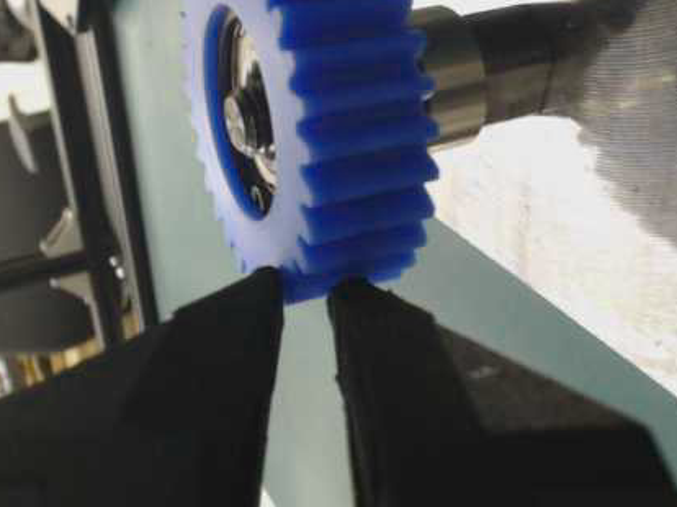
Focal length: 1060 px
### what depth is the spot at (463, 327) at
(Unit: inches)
Close to 11 in.

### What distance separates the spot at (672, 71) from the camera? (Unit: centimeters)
That's 15 cm.

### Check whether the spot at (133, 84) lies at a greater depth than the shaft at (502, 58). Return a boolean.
true

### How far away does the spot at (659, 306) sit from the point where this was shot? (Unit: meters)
About 0.17 m.

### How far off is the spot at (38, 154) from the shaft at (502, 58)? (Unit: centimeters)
About 143 cm.

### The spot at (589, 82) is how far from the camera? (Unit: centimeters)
Depth: 17 cm.

